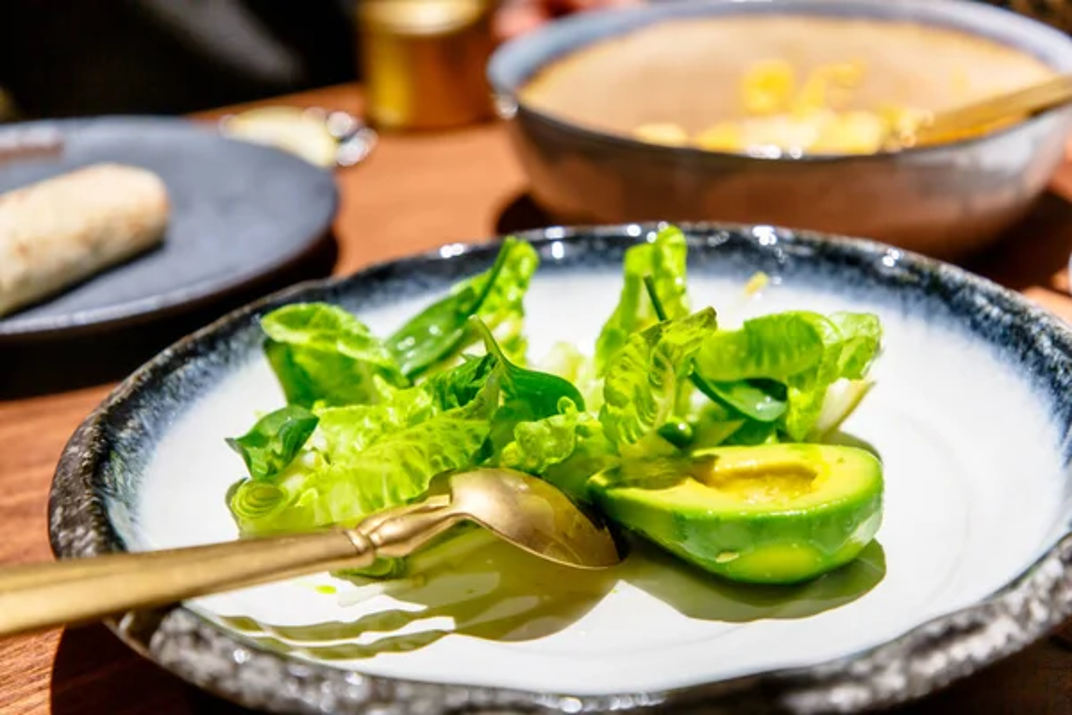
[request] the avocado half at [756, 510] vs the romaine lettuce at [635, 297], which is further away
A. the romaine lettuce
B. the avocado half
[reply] A. the romaine lettuce
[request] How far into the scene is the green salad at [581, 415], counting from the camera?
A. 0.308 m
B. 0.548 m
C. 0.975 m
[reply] B. 0.548 m
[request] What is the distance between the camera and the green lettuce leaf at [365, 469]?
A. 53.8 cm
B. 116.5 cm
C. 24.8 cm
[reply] A. 53.8 cm
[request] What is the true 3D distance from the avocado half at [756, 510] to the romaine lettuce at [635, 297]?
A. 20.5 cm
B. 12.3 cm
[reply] B. 12.3 cm
